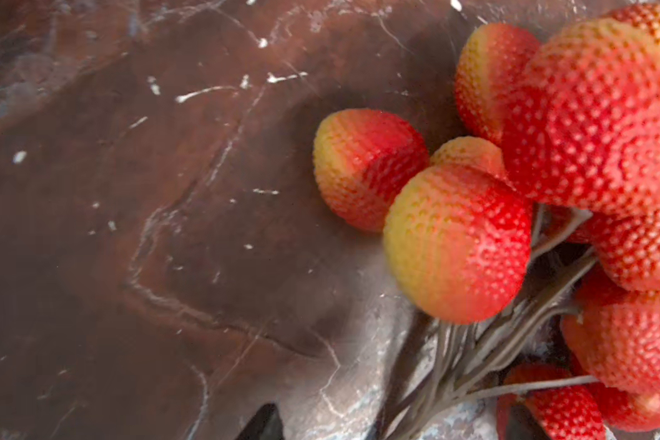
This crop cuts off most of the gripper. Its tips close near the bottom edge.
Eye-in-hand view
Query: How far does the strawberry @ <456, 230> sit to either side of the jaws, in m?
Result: 0.015 m right
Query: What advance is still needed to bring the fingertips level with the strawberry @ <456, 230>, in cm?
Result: 2.0 cm
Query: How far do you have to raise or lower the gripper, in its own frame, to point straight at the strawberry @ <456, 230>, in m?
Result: 0.037 m up
